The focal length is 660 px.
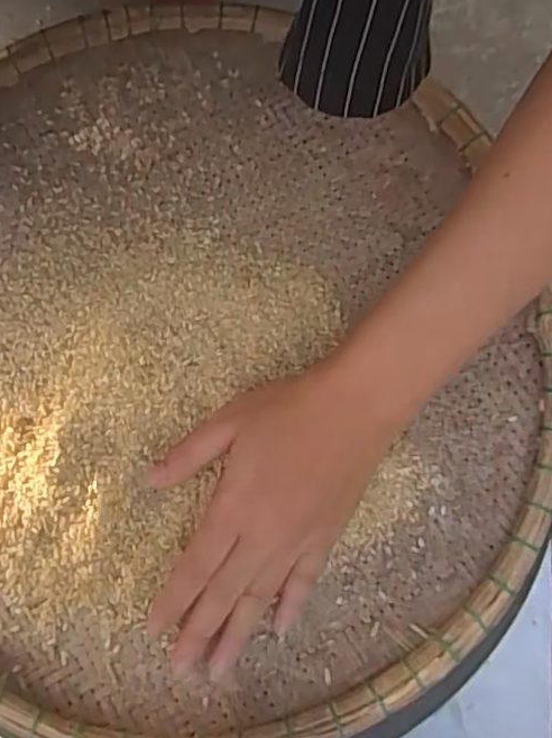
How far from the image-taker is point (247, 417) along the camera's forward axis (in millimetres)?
321

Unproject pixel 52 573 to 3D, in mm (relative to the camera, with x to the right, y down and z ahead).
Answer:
(-117, 106, 325)

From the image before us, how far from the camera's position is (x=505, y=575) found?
1.105 feet

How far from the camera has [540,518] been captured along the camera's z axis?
34.2 centimetres

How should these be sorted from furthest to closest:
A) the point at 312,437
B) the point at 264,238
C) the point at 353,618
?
1. the point at 264,238
2. the point at 353,618
3. the point at 312,437

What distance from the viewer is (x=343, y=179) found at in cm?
39.9

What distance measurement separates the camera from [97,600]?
1.070 feet

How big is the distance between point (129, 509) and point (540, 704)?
289 mm

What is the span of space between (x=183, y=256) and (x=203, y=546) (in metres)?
0.162

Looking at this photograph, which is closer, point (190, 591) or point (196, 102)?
point (190, 591)

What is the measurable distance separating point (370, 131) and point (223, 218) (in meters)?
0.100

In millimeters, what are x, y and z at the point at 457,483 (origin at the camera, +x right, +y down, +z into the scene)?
(93, 62, 366)

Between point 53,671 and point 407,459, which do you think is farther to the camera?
point 407,459

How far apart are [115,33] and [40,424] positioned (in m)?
0.225

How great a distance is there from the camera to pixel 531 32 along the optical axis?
0.594m

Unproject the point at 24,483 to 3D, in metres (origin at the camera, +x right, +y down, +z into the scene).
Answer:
(-0.135, 0.061, 0.332)

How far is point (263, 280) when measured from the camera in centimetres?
37.6

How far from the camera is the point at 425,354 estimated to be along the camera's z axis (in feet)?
0.955

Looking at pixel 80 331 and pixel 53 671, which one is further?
pixel 80 331

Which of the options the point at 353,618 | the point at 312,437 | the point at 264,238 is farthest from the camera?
the point at 264,238

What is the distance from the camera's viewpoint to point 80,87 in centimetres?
38.1

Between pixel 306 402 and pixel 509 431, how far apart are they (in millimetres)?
127

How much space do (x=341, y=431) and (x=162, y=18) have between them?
0.258 meters
